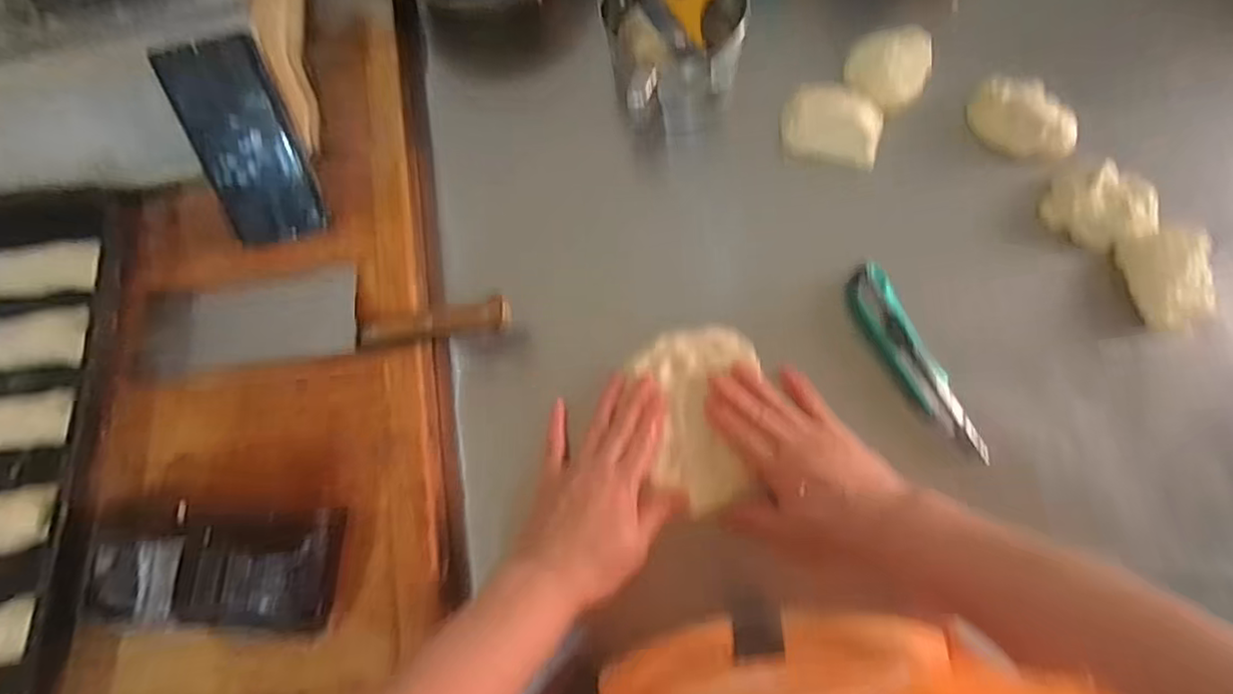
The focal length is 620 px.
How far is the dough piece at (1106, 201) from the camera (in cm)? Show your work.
Opposite edges: (1037, 207), (1160, 207)
True size across the view ~ 10.9 cm
Size in the image = 1160 - 1037 = 123 px
Distance from the camera = focal length * true size / size in the image = 620 * 10.9 / 123 = 54.9 cm
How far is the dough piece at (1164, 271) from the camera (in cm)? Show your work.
Opposite edges: (1166, 224), (1166, 330)
True size across the view ~ 9.0 cm
Size in the image = 330 - 224 = 106 px
Distance from the camera = focal length * true size / size in the image = 620 * 9.0 / 106 = 52.6 cm
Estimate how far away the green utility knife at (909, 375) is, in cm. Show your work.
Opposite edges: (863, 262), (984, 464)
True size across the view ~ 19.7 cm
Size in the image = sqrt((984 - 863)**2 + (464 - 262)**2) = 235 px
Distance from the camera = focal length * true size / size in the image = 620 * 19.7 / 235 = 52.0 cm
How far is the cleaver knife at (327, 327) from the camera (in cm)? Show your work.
Opposite edges: (140, 351), (505, 298)
True size across the view ~ 29.3 cm
Size in the image = sqrt((505 - 140)**2 + (351 - 298)**2) = 369 px
Distance from the camera = focal length * true size / size in the image = 620 * 29.3 / 369 = 49.2 cm
